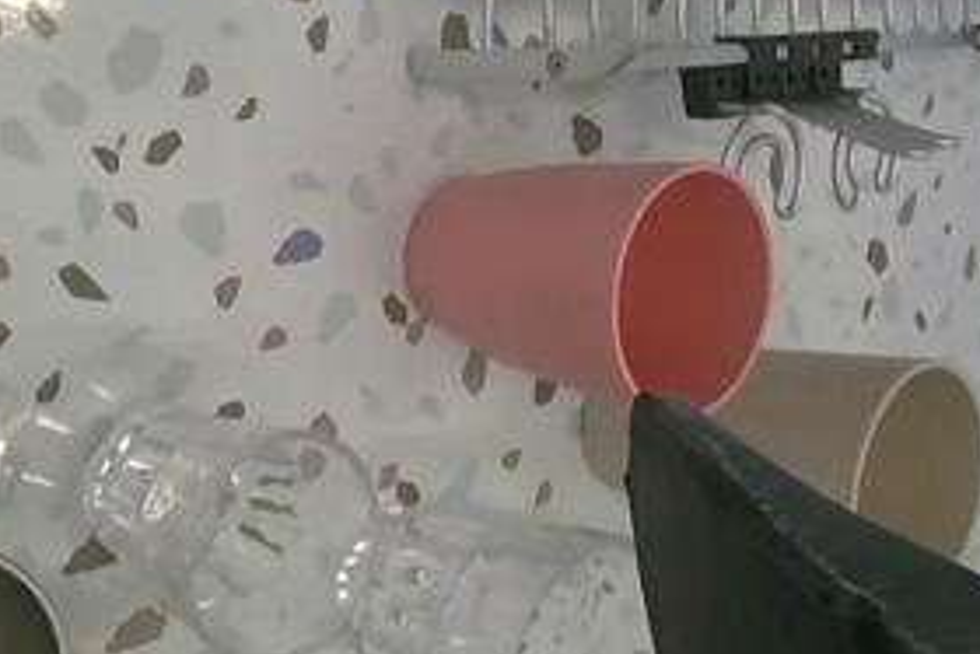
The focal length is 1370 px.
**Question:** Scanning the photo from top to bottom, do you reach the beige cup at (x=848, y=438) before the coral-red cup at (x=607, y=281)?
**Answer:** no

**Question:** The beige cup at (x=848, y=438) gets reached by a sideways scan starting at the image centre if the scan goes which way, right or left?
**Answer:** right

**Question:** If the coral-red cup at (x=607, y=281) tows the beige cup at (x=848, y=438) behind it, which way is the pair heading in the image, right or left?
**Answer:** left

